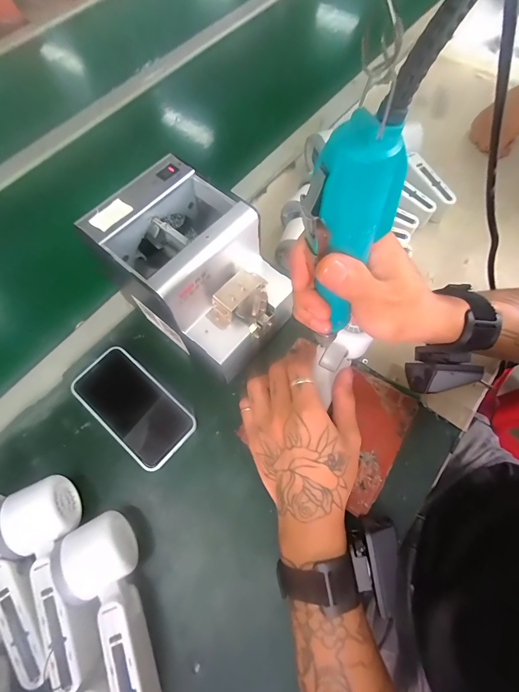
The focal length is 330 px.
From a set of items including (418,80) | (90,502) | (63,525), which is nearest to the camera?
(418,80)

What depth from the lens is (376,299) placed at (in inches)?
8.41

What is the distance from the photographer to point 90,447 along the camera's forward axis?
0.362 m

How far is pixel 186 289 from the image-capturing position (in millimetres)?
289

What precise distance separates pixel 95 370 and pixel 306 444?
0.264 metres

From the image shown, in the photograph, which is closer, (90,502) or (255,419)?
(255,419)

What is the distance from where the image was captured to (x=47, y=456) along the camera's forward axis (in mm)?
360

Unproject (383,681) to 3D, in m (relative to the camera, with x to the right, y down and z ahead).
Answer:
(0.091, 0.246, 0.238)

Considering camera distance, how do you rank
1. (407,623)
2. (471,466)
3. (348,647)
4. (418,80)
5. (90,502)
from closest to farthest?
(418,80)
(348,647)
(90,502)
(407,623)
(471,466)

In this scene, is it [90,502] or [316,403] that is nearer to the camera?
[316,403]

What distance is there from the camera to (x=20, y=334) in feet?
4.377

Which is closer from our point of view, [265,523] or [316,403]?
[316,403]

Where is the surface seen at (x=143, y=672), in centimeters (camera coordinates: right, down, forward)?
(-9.5, 26.7, 26.6)

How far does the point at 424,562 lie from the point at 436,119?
2.328 ft

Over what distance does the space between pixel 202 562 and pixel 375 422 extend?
0.224m

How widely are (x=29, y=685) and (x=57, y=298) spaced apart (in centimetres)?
139.4

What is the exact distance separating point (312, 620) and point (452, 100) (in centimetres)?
77.9

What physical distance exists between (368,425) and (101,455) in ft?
0.942

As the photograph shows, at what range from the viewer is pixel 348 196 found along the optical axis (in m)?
0.162

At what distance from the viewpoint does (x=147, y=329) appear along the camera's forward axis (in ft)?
1.365

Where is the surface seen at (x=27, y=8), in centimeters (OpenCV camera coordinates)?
(-52.7, -76.7, 74.0)

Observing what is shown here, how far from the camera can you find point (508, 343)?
285 mm

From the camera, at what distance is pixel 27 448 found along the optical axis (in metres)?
0.362
